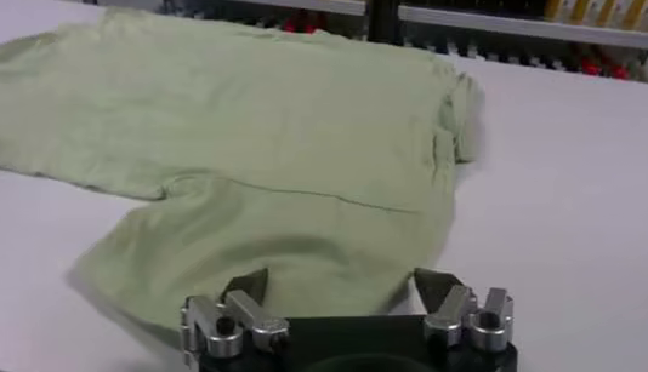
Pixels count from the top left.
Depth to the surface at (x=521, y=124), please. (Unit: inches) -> about 16.4 in
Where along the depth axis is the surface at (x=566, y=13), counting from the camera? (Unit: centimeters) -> about 113.9 cm
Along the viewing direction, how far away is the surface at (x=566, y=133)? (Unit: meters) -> about 0.405 m
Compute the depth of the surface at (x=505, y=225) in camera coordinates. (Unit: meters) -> about 0.297 m
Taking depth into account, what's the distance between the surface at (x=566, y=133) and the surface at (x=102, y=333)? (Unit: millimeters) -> about 436 mm
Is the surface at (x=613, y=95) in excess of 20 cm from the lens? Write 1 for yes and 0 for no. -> 1
